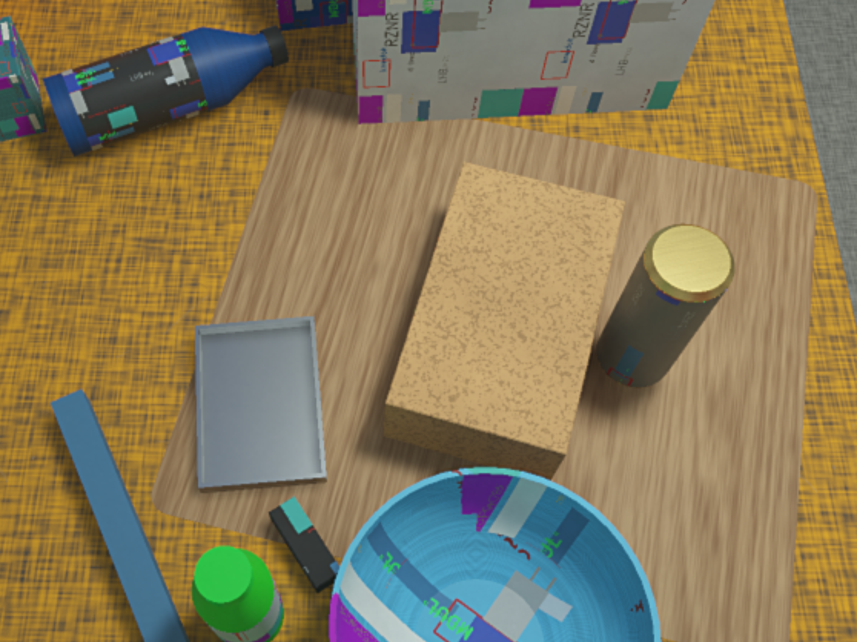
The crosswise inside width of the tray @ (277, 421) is 80 mm.
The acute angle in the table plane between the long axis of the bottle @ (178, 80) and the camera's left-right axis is 25 deg.
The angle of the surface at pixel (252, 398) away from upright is 90 deg.
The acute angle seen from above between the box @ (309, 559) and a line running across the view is 55 deg.
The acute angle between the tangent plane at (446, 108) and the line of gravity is 0 deg.
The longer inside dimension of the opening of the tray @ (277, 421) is 115 mm.
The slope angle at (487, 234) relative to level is 0 deg.
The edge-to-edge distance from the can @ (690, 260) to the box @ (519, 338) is 9 mm.
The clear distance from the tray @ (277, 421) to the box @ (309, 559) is 13 mm.
